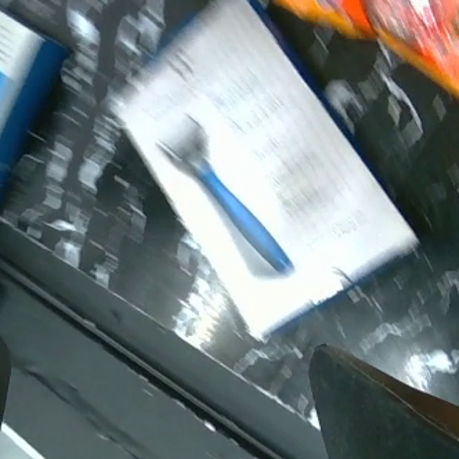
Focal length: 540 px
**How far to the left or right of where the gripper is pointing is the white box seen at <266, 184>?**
right 6.7 cm

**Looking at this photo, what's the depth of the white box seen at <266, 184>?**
33.1 cm

